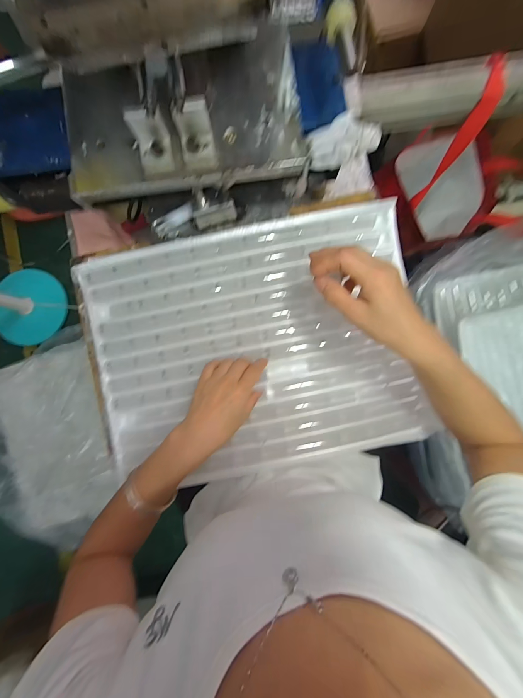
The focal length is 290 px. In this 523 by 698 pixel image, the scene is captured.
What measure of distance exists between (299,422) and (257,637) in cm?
26.1

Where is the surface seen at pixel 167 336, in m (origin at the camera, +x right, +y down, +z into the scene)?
(-0.134, -0.017, 0.418)

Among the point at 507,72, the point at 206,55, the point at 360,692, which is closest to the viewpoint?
the point at 360,692

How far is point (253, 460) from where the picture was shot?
41.8cm

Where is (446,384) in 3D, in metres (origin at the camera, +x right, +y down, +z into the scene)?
(0.180, 0.035, 0.286)

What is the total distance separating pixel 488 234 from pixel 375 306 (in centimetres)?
46.2

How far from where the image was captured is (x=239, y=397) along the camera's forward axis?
0.348m

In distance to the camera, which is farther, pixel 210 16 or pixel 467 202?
pixel 467 202

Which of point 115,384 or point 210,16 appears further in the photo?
point 115,384

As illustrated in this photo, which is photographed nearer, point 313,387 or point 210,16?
point 210,16

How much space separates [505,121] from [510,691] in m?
0.809

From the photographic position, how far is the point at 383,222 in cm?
42.7

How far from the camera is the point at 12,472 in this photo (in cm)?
72.3

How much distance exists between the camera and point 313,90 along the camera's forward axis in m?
0.346

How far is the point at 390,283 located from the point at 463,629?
9.26 inches

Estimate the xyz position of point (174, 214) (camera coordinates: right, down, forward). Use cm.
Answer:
(-12.2, -18.7, 41.0)

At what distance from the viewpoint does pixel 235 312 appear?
420mm

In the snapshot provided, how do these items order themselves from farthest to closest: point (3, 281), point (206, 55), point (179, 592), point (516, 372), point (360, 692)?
point (3, 281), point (516, 372), point (206, 55), point (179, 592), point (360, 692)

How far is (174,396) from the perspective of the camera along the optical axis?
1.369 feet

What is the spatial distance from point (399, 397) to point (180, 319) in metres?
0.330

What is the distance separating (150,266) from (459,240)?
22.49 inches

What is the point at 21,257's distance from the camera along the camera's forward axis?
3.703 feet

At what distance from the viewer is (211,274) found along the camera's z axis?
41.9 centimetres
